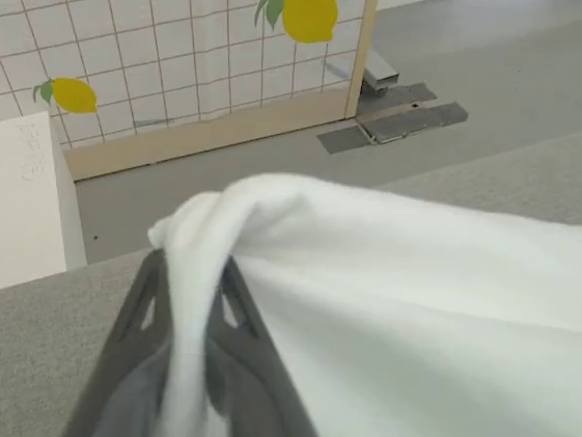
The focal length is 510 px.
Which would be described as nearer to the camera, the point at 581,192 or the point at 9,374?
the point at 9,374

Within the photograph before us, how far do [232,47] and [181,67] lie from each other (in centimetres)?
7.6

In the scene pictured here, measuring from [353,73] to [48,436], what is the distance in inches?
29.00

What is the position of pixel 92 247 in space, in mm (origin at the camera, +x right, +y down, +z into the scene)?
(-277, 40, 675)

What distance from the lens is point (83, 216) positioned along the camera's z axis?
0.712 m

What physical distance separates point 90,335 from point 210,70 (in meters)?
0.559

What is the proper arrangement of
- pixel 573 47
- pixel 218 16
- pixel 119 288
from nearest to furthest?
pixel 119 288, pixel 218 16, pixel 573 47

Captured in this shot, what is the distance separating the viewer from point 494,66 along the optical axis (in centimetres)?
101.2

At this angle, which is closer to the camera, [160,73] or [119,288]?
[119,288]

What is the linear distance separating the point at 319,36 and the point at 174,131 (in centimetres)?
24.4

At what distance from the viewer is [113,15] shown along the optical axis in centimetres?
58.7

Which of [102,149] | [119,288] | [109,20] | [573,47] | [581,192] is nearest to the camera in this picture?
[119,288]

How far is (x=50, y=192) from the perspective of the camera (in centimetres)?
54.4

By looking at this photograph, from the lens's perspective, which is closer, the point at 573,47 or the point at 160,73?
the point at 160,73

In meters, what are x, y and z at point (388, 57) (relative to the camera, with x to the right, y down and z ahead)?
(0.174, -0.301, 1.014)

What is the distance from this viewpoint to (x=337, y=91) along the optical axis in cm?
83.0

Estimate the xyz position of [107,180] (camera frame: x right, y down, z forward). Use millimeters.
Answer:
(-287, -62, 760)

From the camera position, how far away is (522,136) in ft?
2.885

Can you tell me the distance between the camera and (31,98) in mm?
612

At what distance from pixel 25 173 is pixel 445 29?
0.872 metres

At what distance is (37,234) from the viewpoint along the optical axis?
0.502m

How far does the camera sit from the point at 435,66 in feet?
3.296

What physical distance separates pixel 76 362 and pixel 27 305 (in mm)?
47
